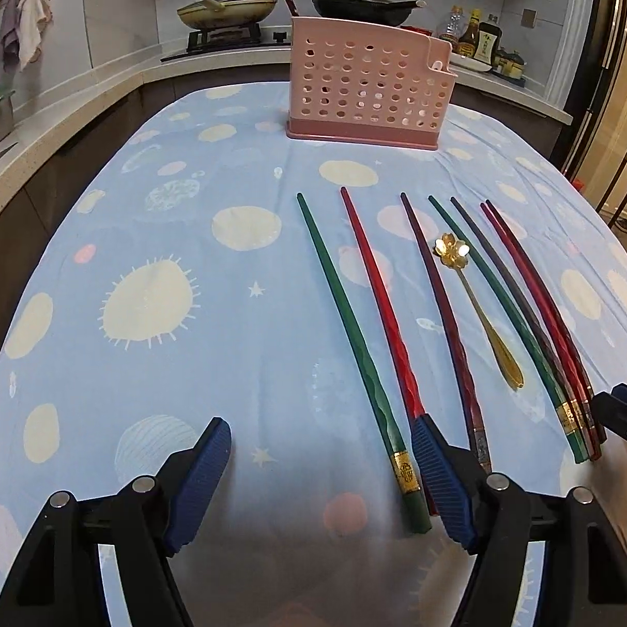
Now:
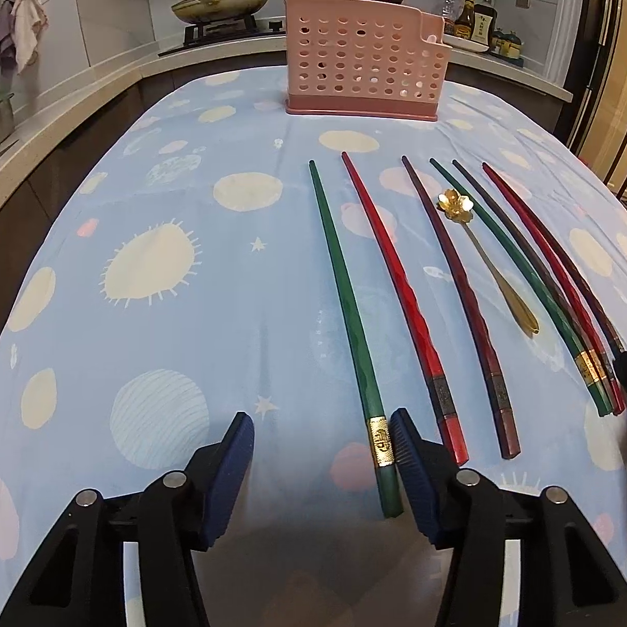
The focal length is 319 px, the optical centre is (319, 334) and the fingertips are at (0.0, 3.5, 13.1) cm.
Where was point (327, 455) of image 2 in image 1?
[319, 504]
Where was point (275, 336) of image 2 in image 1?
[273, 388]
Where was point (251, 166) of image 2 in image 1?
[251, 198]
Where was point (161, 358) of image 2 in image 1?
[162, 404]
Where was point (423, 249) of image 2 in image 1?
[417, 299]
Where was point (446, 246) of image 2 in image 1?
[440, 295]
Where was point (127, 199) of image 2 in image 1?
[125, 226]
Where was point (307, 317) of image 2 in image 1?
[303, 370]
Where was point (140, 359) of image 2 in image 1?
[141, 404]
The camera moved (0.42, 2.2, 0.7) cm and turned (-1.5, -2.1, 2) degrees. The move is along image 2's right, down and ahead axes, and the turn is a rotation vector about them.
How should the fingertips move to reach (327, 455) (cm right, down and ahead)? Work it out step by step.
Match in image 1: (319, 504)
Lens distortion: too large to triangulate
Depth: about 11.7 cm
Right of the camera: about 0.3 cm
Down from the camera: about 4.7 cm
From the fingertips = (right, down, depth) - fingertips = (0.3, 4.7, 11.7) - (0.0, 3.5, 13.1) = (0.3, 1.2, -1.4) cm
Between the fingers? yes
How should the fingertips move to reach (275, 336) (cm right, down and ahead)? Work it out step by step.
Match in image 1: (273, 388)
Lens distortion: small
With the camera's turn undone = (273, 388) rotated by (1.5, 2.1, -2) degrees = (287, 381)
Shift in y = 381 - 336 = 45 px
Pixels from centre = 381 - 334 = 47 px
Depth = (focal length * move down - pixels from centre * move ahead) / shift = (319 * 2.2 - 47 * 0.7) / 45 = (701.8 - 32.9) / 45 = 668.9 / 45 = 14.9 cm
Right of the camera = (x - centre x) * depth / focal length = (275 - 319) * 14.9 / 319 = -2.1 cm
Down from the camera = (y - centre y) * depth / focal length = (336 - 334) * 14.9 / 319 = 0.1 cm
From the fingertips = (right, down, depth) - fingertips = (-2.1, 0.1, 14.9) - (0.0, 3.5, 13.1) = (-2.1, -3.4, 1.8) cm
Between the fingers? no
